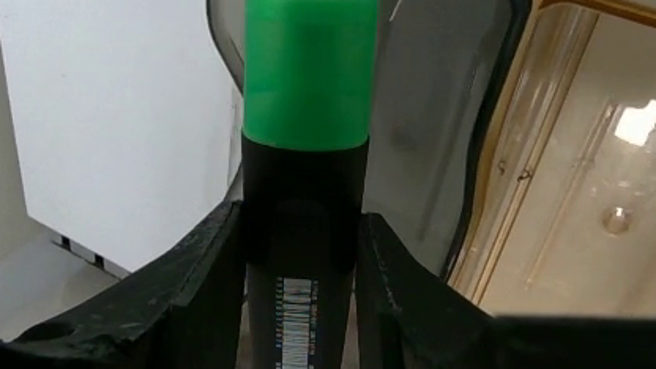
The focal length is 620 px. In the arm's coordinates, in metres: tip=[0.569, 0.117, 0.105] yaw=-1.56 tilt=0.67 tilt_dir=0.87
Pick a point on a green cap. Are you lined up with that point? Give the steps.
Green cap: at (311, 71)
Where the gripper would land if lowered vertically: (430, 112)
Error right in the picture ≈ 0.012 m (measured in the arm's xy plane; from this camera angle, the point appears left of the landing spot)
Error up in the picture ≈ 0.044 m
Picture right, in the arm's axes = (cos(yaw), sin(yaw)) = (cos(-1.56), sin(-1.56)) = (0.011, -1.000)
Picture up, in the arm's axes = (-sin(yaw), cos(yaw)) = (1.000, 0.011)
Move = error right · picture right + error up · picture up = 0.012 · (0.011, -1.000) + 0.044 · (1.000, 0.011) = (0.044, -0.012) m
Target = tip + move = (0.569, 0.117) + (0.044, -0.012) = (0.613, 0.105) m
Distance to move = √(0.044² + (-0.012)²) = 0.046 m
Lined up (within 0.02 m)? 0.046 ≥ 0.02, so no
